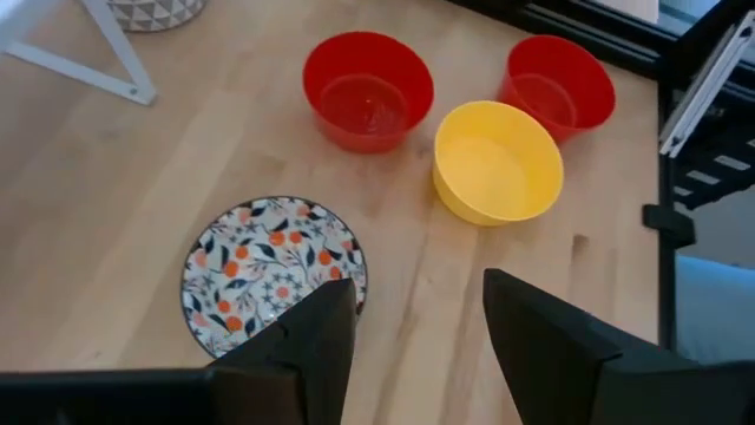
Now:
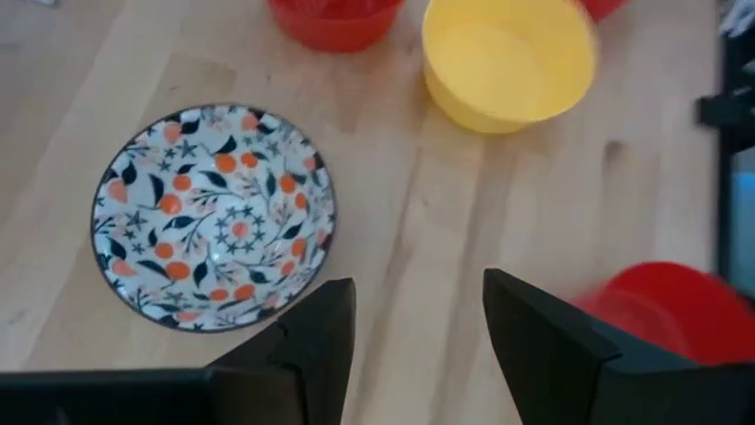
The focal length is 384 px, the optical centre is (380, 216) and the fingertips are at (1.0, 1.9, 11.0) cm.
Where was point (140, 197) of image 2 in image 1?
[212, 263]
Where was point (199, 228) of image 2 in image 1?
[250, 289]
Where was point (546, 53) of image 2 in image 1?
[527, 164]
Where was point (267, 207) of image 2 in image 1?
[305, 275]
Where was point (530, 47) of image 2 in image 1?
[514, 158]
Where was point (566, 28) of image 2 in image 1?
[541, 145]
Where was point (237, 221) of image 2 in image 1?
[281, 285]
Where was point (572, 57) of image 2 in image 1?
[546, 170]
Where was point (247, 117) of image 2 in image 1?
[301, 206]
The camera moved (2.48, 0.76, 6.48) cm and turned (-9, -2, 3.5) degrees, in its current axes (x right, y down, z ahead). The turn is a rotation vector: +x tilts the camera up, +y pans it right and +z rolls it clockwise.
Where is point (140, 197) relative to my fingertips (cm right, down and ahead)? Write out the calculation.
Match in image 1: (212, 263)
Lens distortion: small
With the camera's turn undone = (212, 263) rotated by (9, 2, -3.5) degrees = (230, 212)
Parallax in x = 230 - 140 = 90 px
Pixels from centre = 230 - 380 = -150 px
Depth = (focal length * move right - pixels from centre * move ahead) / parallax = (384 * 2.48 - (-150) * 6.48) / 90 = (952.32 - (-972)) / 90 = 1924.32 / 90 = 21.4 cm
Right of the camera ~ -13.6 cm
Down from the camera ~ -1.0 cm
Offset = (right, down, depth) - fingertips = (-13.6, -1.0, 21.4) - (1.0, 1.9, 11.0) = (-14.6, -2.9, 10.4) cm
If I closed now, would that point be between the fingertips? no
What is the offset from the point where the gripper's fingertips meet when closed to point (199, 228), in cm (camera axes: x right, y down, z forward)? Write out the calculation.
Match in image 1: (250, 289)
Lens distortion: small
With the camera's turn undone = (250, 289) rotated by (9, 2, -3.5) degrees = (270, 235)
Parallax in x = 270 - 199 = 71 px
Pixels from centre = 270 - 380 = -110 px
Depth = (focal length * move right - pixels from centre * move ahead) / parallax = (384 * 2.48 - (-110) * 6.48) / 71 = (952.32 - (-712.8)) / 71 = 1665.12 / 71 = 23.5 cm
Right of the camera = (x - centre x) * depth / focal length = (199 - 380) * 23.5 / 384 = -11.1 cm
Down from the camera = (y - centre y) * depth / focal length = (228 - 216) * 23.5 / 384 = 0.7 cm
Offset = (right, down, depth) - fingertips = (-11.1, 0.7, 23.5) - (1.0, 1.9, 11.0) = (-12.1, -1.2, 12.5) cm
If I closed now, would that point be between the fingertips? no
